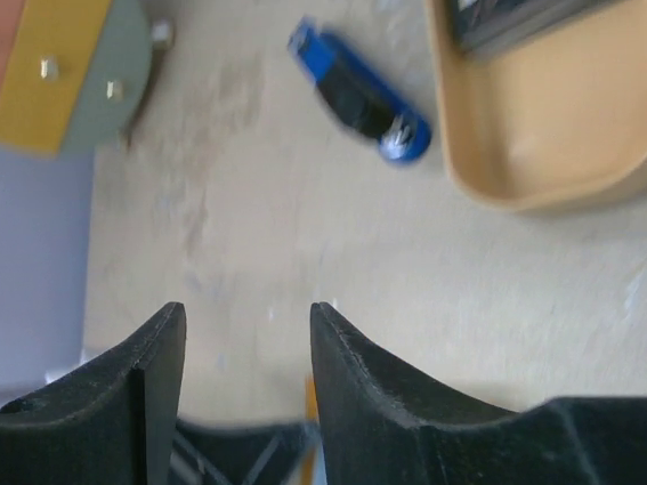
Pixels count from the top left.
Q: Compared with the jaws, is the oval tan tray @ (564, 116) on the left or the right? Answer in JSON.
A: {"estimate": "right"}
Q: Moving forward 40 centimetres along where it's aimed, does the hand stay short of the oval tan tray? Answer in JSON.
A: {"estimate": false}
